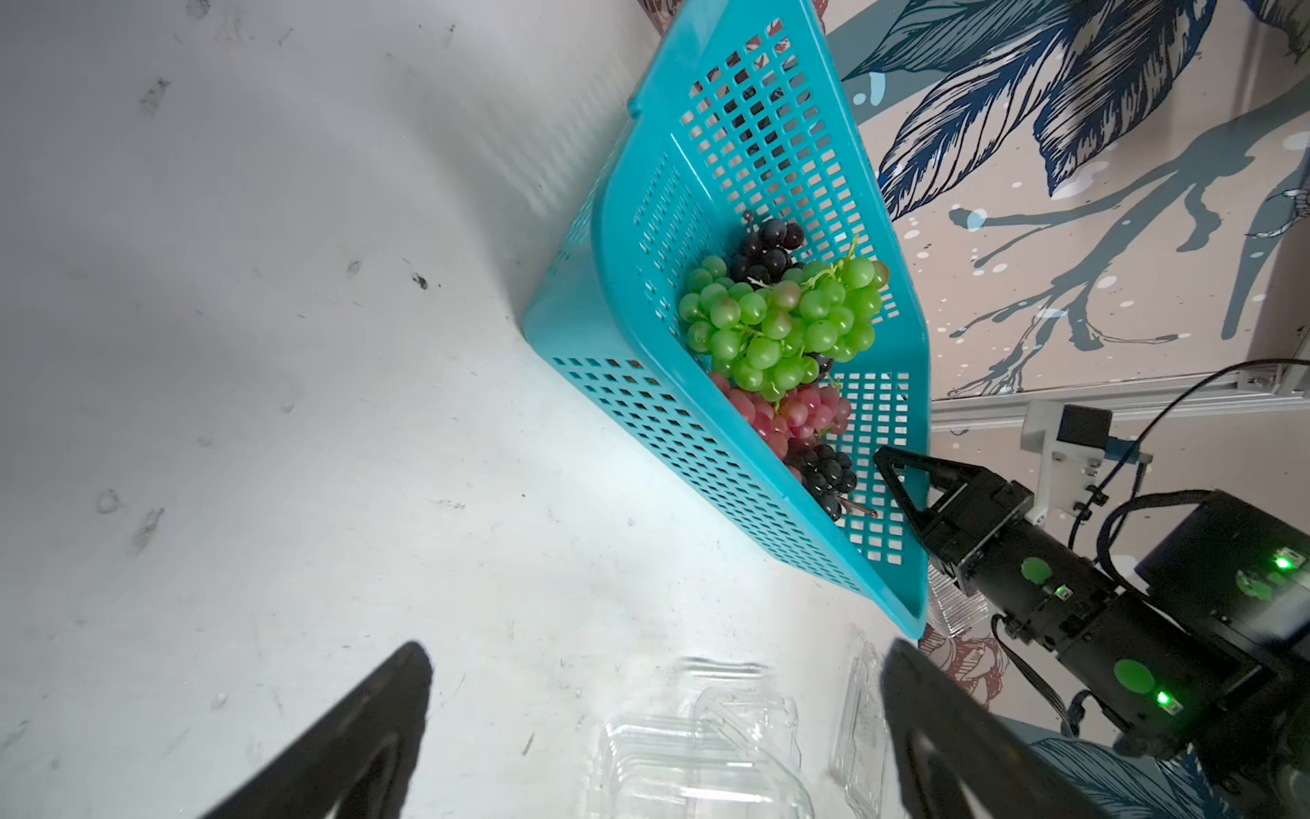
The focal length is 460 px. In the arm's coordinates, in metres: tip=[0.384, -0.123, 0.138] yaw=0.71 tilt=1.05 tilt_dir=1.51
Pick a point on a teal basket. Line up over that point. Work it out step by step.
Teal basket: pixel (739, 138)
Where the gripper would land: (402, 590)
Offset right in the image ≈ 0.173 m
Offset up in the image ≈ 0.261 m
Image right, in the arm's axes = (cos(yaw), sin(yaw)) = (cos(0.71), sin(0.71)) = (0.758, 0.652)
Image up, in the arm's axes = (-sin(yaw), cos(yaw)) = (-0.652, 0.758)
Move = offset right × image right + offset up × image up = 0.173 × (0.758, 0.652) + 0.261 × (-0.652, 0.758) = (-0.039, 0.311) m
New position = tip + move = (0.384, -0.123) + (-0.039, 0.311) = (0.345, 0.188) m
Length of the move = √((-0.039)² + 0.311²) = 0.313 m
Lined up before the move (within 0.02 m)? 0.313 ≥ 0.02, so no
